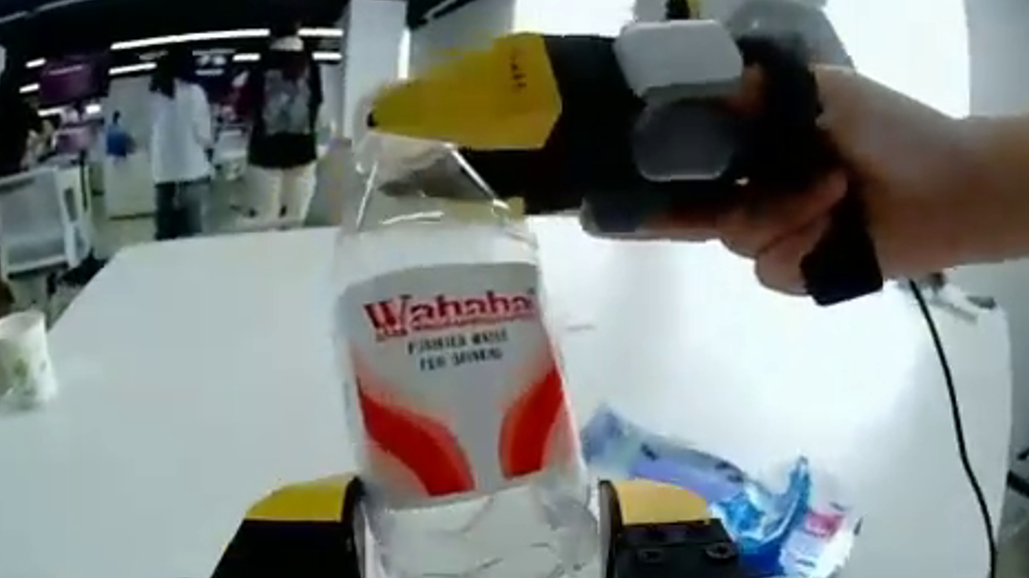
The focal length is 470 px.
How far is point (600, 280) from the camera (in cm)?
78.6
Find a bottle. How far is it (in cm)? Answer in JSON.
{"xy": [483, 528], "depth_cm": 9.2}
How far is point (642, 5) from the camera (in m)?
2.742
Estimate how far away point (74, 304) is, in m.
0.540
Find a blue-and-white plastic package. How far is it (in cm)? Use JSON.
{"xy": [788, 523], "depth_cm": 20.2}
